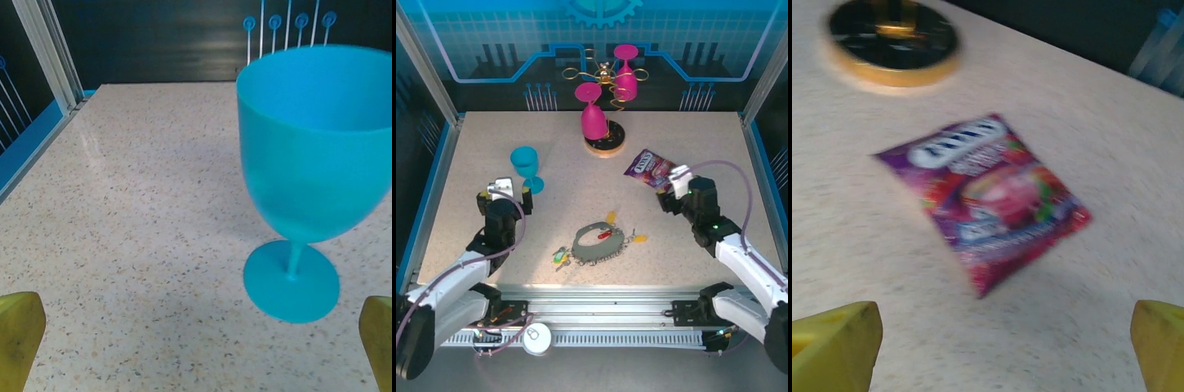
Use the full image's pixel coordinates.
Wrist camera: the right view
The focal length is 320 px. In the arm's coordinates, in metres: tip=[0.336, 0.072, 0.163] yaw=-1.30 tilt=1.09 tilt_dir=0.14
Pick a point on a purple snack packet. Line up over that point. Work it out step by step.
Purple snack packet: at (984, 196)
Where the gripper would land: (952, 378)
Gap right in the image: about 0.012 m
Gap up in the image: about 0.129 m
Image right, in the arm's axes = (cos(yaw), sin(yaw)) = (cos(-1.30), sin(-1.30)) = (0.267, -0.964)
Image up, in the arm's axes = (-sin(yaw), cos(yaw)) = (0.964, 0.267)
Move = gap right * image right + gap up * image up = 0.012 * (0.267, -0.964) + 0.129 * (0.964, 0.267) = (0.128, 0.023) m
New position = tip + move = (0.336, 0.072) + (0.128, 0.023) = (0.464, 0.095) m
Length of the move = sqrt(0.128^2 + 0.023^2) = 0.130 m
Lined up before moving (within 0.02 m)? 0.130 >= 0.02, so no
